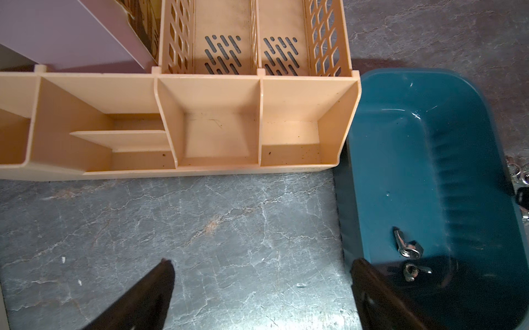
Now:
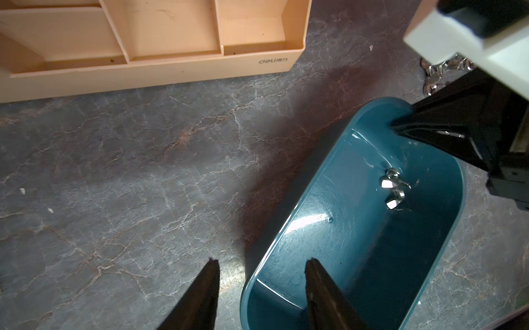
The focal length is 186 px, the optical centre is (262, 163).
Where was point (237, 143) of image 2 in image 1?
[261, 237]
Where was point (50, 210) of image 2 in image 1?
[80, 283]
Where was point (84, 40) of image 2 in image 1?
[146, 142]
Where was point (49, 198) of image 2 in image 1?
[82, 270]
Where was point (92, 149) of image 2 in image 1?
[129, 227]
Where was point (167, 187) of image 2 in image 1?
[187, 275]
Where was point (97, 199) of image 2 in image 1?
[121, 278]
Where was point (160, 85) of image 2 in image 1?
[199, 174]
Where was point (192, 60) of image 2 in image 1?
[231, 169]
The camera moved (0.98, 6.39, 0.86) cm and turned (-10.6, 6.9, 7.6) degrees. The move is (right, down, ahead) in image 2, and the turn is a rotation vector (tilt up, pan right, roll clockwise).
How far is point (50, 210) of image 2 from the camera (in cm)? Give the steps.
Match in image 1: (80, 283)
Lens distortion: small, but non-square pixels can throw off triangulation
Depth by eye: about 18.3 cm
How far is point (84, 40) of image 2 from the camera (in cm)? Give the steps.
Match in image 1: (146, 142)
Lens distortion: small, but non-square pixels can throw off triangulation
Depth by eye: about 15.8 cm
